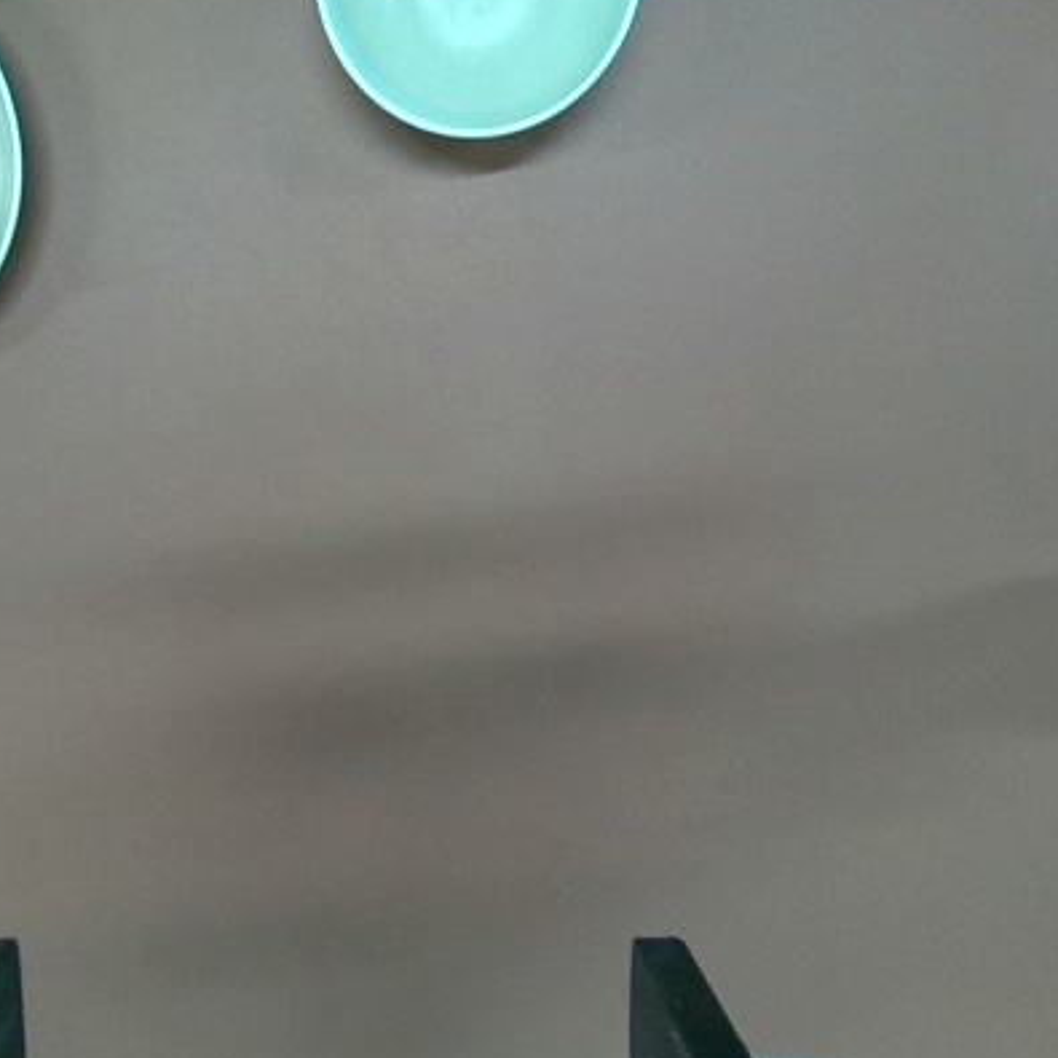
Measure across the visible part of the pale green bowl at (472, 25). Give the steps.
Physical size ≈ 12.7 cm
Edge pixels: (325, 28), (628, 28)
Apparent size = 628 − 325 = 303 px
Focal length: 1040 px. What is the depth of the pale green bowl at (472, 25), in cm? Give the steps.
Distance from the camera = focal length × physical size / apparent size = 1040 × 12.7 / 303 = 43.6 cm
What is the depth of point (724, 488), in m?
0.523
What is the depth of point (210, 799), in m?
0.569
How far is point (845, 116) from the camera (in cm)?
48.1
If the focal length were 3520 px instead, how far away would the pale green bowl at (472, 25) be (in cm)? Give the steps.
Distance from the camera = focal length × physical size / apparent size = 3520 × 12.7 / 303 = 147.5 cm
